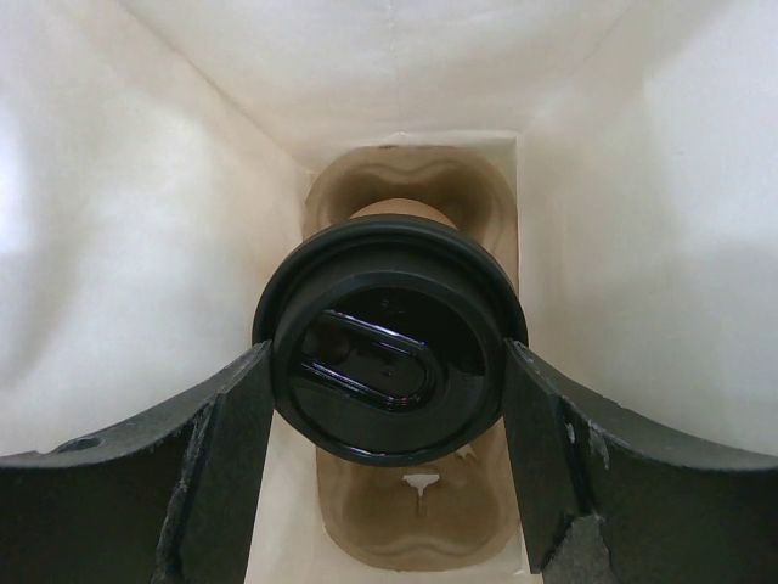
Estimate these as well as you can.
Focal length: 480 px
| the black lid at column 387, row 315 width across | 7 centimeters. |
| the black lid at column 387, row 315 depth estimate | 14 centimeters. |
